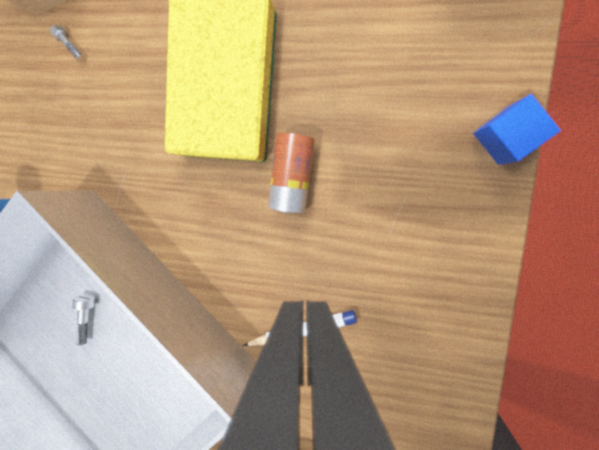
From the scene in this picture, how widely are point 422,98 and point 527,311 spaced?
85.7 centimetres

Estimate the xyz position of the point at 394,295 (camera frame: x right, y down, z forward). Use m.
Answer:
(0.068, 0.050, 0.224)

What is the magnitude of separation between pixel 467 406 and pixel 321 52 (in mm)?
269

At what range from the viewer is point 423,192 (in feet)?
0.698

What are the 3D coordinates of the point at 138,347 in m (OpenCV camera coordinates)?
(-0.134, 0.102, 0.261)

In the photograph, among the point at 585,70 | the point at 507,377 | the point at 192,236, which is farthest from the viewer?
the point at 507,377

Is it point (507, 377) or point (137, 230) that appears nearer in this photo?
point (137, 230)

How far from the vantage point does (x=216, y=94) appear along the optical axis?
204mm

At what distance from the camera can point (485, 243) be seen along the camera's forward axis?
0.688 feet

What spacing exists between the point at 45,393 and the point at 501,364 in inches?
14.94

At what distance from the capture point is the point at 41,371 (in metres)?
0.281

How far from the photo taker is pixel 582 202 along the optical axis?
0.769 meters

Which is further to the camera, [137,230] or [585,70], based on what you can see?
[585,70]

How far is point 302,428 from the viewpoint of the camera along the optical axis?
0.247 metres

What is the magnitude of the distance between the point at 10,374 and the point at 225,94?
30.9 centimetres

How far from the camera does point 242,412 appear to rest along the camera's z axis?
0.219 ft

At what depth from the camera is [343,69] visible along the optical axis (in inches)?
8.38
